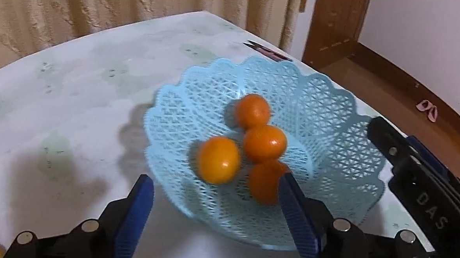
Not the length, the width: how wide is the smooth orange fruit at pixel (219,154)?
3.6 centimetres
